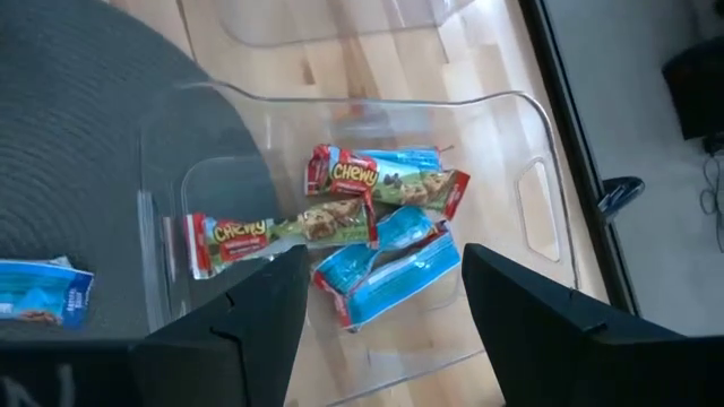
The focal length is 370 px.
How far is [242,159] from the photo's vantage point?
0.271 m

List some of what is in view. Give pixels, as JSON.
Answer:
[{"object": "clear plastic tray", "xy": [543, 204]}]

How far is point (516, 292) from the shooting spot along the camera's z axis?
7.7 cm

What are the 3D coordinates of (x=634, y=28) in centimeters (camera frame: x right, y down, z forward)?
(142.6, -91.7, 190.0)

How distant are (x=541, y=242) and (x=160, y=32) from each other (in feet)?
1.278

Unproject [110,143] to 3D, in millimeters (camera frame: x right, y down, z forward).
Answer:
(-164, -40, 238)

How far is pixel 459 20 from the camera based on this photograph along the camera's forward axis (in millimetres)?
373

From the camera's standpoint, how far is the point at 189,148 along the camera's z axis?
0.257m

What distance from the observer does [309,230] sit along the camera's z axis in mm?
249

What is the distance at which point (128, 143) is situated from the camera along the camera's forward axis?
242 millimetres

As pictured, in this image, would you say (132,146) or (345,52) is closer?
(132,146)

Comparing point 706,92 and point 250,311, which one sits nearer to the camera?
point 250,311

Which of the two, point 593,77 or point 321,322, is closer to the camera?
point 321,322

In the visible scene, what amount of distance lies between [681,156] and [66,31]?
2521 millimetres

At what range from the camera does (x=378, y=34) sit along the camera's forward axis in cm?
33.3

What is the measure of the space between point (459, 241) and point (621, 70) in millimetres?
2029

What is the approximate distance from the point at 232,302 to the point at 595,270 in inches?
17.73

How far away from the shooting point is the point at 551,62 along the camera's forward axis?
1.340ft
